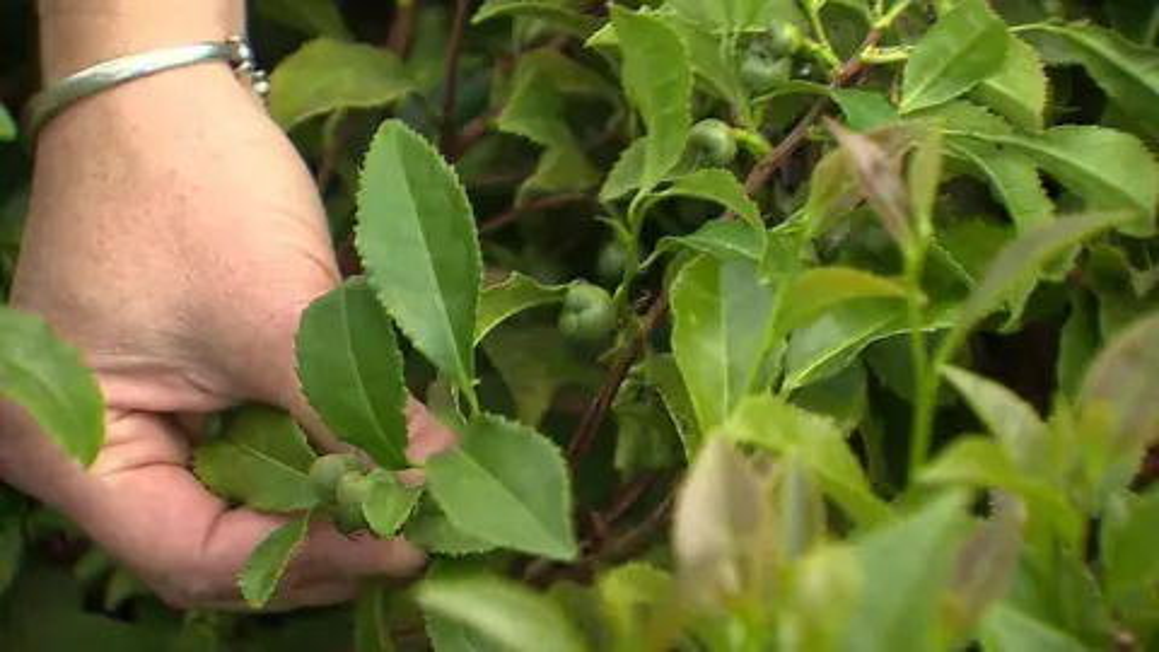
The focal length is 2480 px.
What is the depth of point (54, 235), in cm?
68.6
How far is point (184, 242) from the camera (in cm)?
66.5
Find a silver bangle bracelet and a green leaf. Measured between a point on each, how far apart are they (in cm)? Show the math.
Silver bangle bracelet: pixel (131, 73), depth ≈ 68.7 cm
Green leaf: pixel (421, 247), depth ≈ 60.8 cm
Gap in the image plane ≈ 9.9 cm
Depth gap = 68.7 - 60.8 = 7.9 cm
Total distance = √(gap in the image plane² + depth gap²) = √(9.9² + 7.9²) = 12.7 cm
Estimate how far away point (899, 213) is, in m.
0.52
